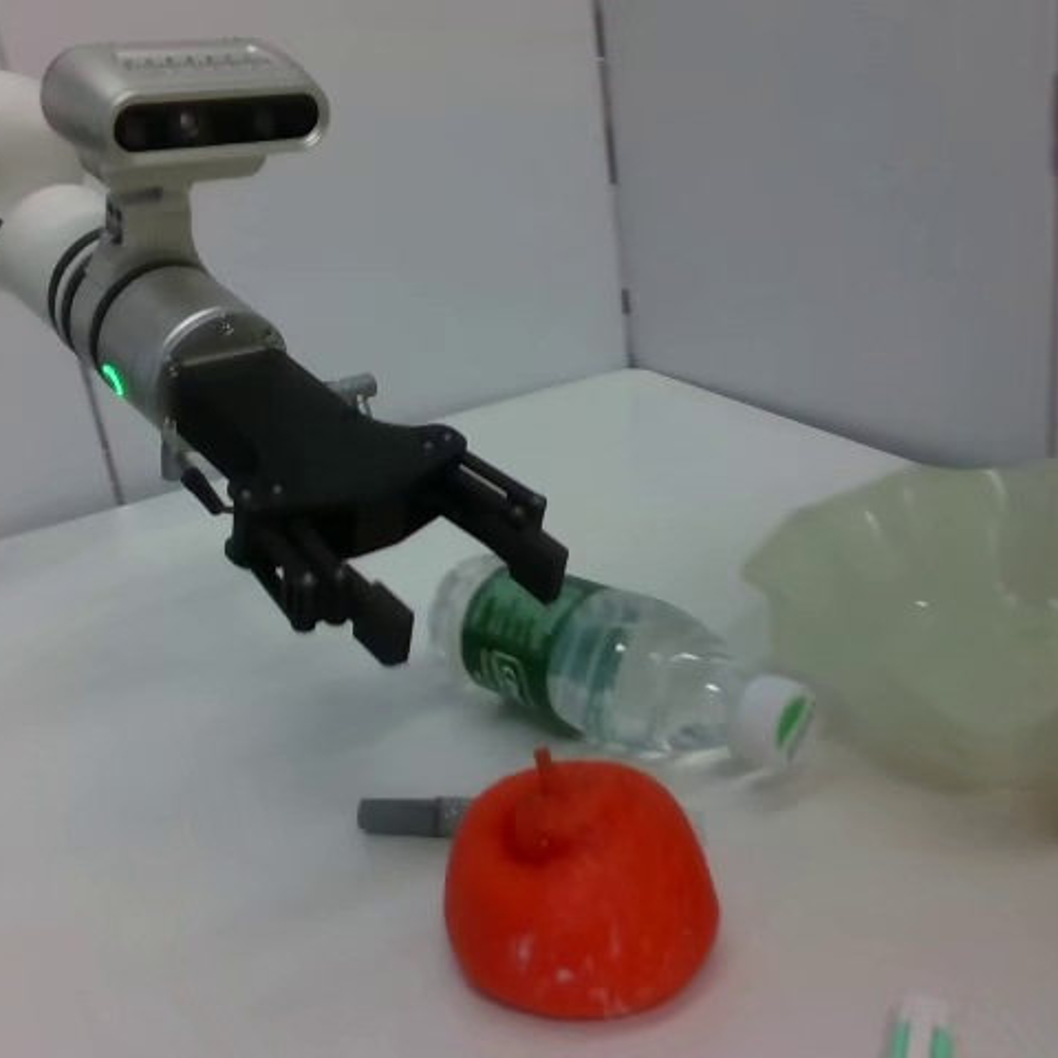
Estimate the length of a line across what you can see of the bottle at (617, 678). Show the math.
Actual size ≈ 6.0 cm
Opposite edges: (599, 742), (641, 596)
Apparent size = √((641 - 599)² + (742 - 596)²) = 152 px
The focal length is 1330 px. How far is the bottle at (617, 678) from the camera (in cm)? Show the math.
Distance = focal length × actual size / apparent size = 1330 × 6.0 / 152 = 52.5 cm
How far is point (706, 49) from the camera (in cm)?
85.2
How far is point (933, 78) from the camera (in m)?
0.690
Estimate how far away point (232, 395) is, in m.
0.448
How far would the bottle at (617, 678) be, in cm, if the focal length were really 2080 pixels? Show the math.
Distance = focal length × actual size / apparent size = 2080 × 6.0 / 152 = 82.1 cm
